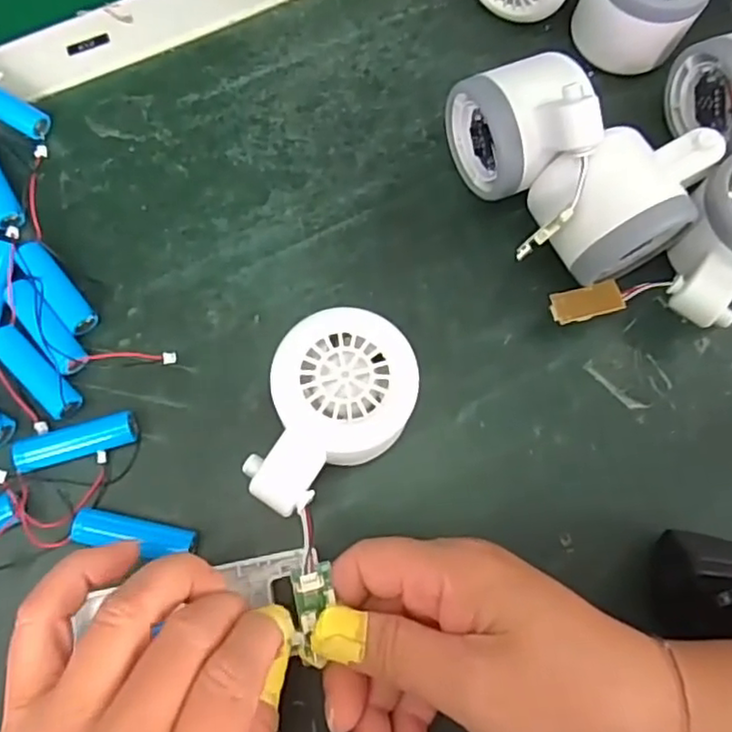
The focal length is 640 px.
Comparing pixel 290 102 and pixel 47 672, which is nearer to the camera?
pixel 47 672

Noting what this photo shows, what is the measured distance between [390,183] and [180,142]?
0.374 feet

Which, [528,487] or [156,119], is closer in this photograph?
[528,487]

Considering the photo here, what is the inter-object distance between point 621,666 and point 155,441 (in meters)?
0.204

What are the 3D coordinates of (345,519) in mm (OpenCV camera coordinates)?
(-9, 67, 288)

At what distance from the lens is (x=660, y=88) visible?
34.2 cm

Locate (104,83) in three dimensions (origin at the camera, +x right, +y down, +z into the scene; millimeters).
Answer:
(-142, -154, 336)

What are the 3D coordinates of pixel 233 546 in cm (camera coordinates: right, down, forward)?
(-5.9, 7.9, 29.0)

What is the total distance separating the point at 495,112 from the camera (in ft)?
0.923

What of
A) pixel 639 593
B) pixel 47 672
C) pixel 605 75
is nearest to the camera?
pixel 47 672

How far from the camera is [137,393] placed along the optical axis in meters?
0.300

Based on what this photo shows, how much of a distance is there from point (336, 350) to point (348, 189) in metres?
0.114

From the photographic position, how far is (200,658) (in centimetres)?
20.6

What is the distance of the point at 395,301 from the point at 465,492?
96 millimetres

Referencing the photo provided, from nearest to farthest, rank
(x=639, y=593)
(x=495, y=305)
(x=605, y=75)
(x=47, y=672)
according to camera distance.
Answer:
(x=47, y=672) → (x=639, y=593) → (x=495, y=305) → (x=605, y=75)

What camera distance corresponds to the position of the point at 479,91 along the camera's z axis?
0.285 meters

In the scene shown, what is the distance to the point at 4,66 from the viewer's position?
33.1 centimetres

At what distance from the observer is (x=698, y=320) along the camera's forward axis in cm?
29.3

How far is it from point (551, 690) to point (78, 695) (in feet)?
0.466

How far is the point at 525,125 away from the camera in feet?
0.925

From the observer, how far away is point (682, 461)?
0.987 ft

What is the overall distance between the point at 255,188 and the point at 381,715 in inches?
9.58

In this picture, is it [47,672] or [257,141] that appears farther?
[257,141]
